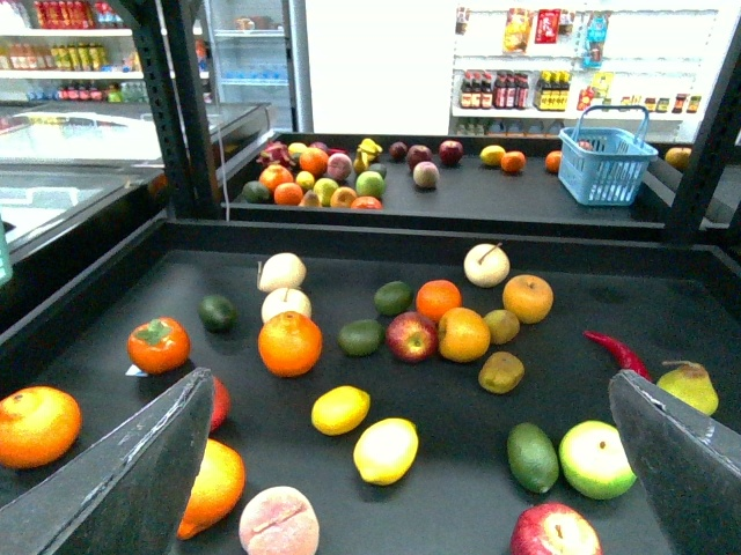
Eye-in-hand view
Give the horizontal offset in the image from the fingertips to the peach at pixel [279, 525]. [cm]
left 9.6 cm
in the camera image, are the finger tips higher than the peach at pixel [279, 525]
yes
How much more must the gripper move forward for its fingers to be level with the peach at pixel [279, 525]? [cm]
approx. 18.9 cm
